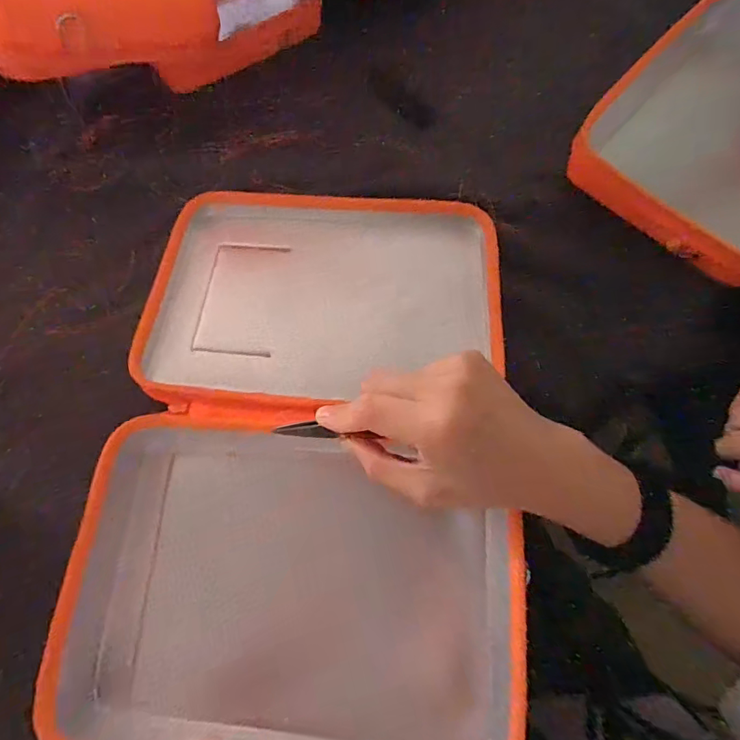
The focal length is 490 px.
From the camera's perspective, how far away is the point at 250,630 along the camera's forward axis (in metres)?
0.380

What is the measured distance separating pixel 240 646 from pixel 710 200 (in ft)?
2.062

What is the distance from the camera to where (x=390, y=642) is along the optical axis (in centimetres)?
40.1

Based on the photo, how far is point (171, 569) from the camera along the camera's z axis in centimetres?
36.0

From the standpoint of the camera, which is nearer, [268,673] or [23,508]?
[268,673]

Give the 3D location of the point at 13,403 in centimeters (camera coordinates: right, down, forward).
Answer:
(-30.6, 2.6, 41.5)

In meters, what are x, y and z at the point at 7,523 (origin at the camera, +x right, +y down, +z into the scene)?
(-0.298, 0.123, 0.406)

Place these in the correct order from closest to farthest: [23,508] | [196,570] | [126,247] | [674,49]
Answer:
[196,570] → [23,508] → [126,247] → [674,49]

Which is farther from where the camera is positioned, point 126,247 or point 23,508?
point 126,247

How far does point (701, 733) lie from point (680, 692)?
0.019m

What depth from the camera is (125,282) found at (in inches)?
18.15

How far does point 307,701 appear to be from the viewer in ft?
1.240

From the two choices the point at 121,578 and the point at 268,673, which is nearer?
the point at 121,578

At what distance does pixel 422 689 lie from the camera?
39.1 centimetres

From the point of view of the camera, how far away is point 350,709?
1.255ft

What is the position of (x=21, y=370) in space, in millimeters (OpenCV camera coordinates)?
(-305, -3, 418)

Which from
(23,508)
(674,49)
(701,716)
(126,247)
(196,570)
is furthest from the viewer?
(674,49)

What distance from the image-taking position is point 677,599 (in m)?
0.324

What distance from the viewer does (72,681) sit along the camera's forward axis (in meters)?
0.318

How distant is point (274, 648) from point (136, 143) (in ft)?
1.509

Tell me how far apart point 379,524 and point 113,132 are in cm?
44.1

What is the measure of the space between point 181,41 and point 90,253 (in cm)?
21.2

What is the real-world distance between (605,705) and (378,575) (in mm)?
168
